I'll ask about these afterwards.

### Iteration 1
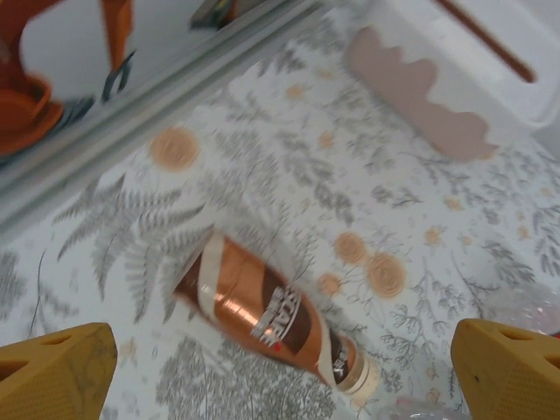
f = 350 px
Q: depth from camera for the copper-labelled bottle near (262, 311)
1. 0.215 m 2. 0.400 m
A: 1

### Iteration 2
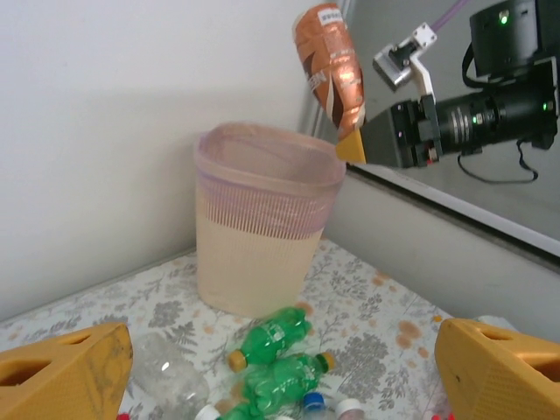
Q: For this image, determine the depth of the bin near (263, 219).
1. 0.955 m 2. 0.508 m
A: 2
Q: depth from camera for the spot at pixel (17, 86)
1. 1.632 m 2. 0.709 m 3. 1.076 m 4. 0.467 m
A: 4
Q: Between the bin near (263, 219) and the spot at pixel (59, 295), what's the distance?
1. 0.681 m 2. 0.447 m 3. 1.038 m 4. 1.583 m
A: 2

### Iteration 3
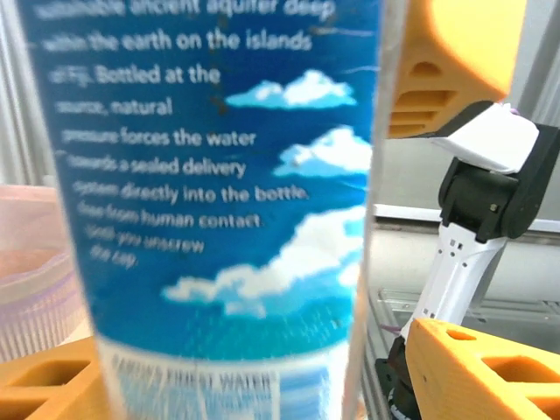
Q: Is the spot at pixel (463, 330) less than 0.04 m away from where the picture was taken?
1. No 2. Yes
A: 1
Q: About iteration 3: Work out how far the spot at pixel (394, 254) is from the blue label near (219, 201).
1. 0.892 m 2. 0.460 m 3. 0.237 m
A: 1
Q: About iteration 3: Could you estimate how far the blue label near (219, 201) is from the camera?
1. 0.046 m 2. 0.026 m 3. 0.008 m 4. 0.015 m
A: 1
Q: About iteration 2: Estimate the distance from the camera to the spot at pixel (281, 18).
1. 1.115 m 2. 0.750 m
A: 2
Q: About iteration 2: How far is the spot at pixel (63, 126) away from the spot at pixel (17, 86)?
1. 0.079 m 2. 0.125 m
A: 1
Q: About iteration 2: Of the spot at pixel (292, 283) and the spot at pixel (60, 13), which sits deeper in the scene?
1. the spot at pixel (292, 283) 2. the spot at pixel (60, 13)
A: 1
